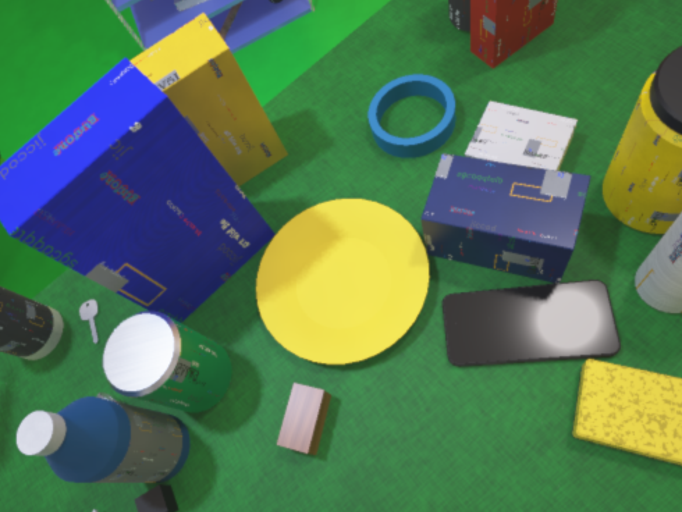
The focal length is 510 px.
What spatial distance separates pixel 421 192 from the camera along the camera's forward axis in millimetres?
546

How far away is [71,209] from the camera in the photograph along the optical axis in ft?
1.21

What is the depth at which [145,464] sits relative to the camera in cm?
42.8

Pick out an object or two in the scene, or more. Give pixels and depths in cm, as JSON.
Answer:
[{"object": "can", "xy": [166, 363], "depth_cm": 41.1}, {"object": "block", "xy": [156, 504], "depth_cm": 45.6}, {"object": "box", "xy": [521, 137], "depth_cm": 51.3}]

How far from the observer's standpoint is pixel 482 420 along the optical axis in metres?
0.44

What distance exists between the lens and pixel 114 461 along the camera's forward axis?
1.281ft

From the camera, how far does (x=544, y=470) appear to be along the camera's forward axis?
1.362 ft

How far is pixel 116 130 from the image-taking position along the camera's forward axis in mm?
364

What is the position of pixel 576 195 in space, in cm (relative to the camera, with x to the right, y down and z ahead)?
(19.1, -4.9, 42.3)

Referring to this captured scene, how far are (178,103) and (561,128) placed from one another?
0.37 meters

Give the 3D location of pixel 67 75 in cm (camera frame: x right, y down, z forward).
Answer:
(-104.1, -68.4, 194.9)

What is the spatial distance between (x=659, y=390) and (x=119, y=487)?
490 millimetres

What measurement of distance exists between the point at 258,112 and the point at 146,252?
0.623 ft

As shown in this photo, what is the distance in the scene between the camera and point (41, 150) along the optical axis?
14.73 inches

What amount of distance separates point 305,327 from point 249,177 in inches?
8.02
